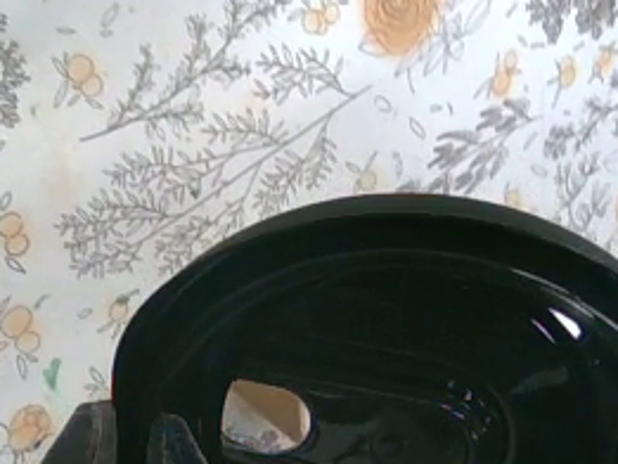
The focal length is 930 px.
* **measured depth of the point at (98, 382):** 0.359 m
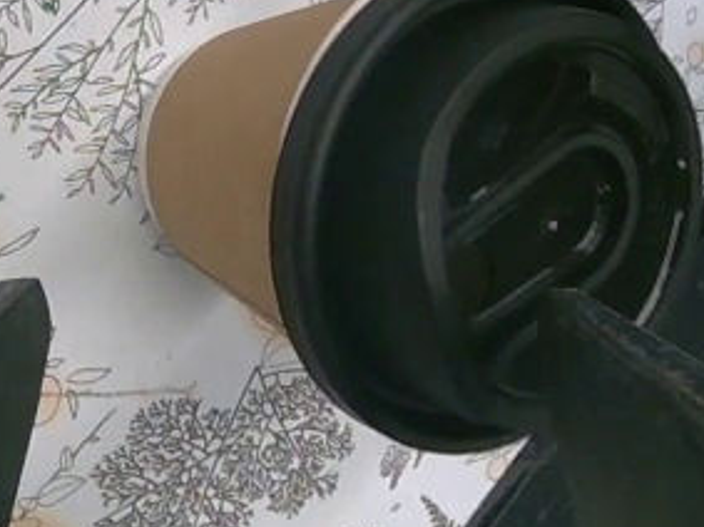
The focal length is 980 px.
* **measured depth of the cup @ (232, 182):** 0.169 m
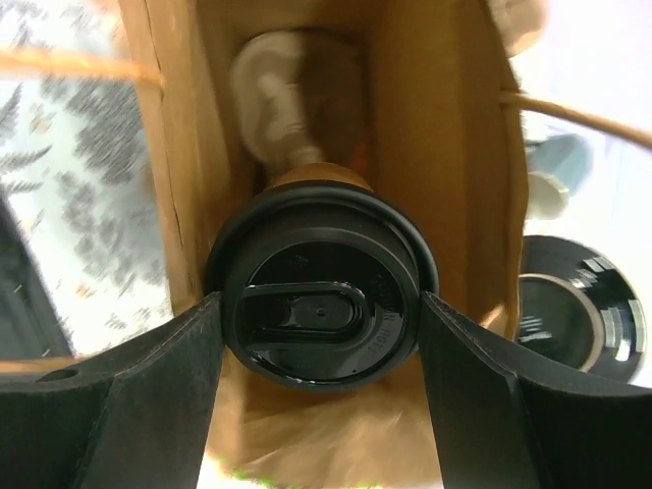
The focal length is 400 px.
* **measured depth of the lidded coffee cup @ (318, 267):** 0.133 m
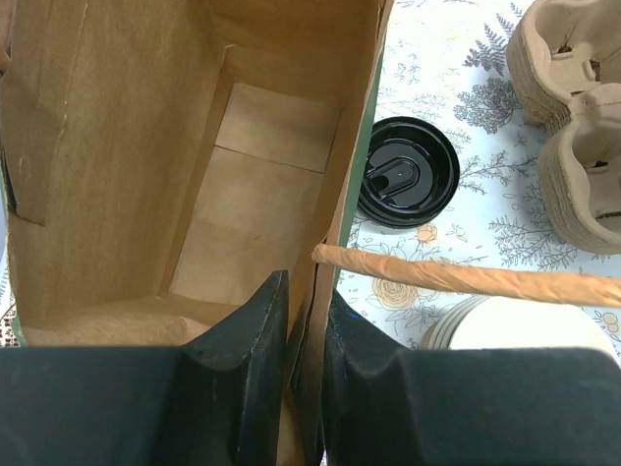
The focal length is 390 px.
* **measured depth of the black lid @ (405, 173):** 0.333 m
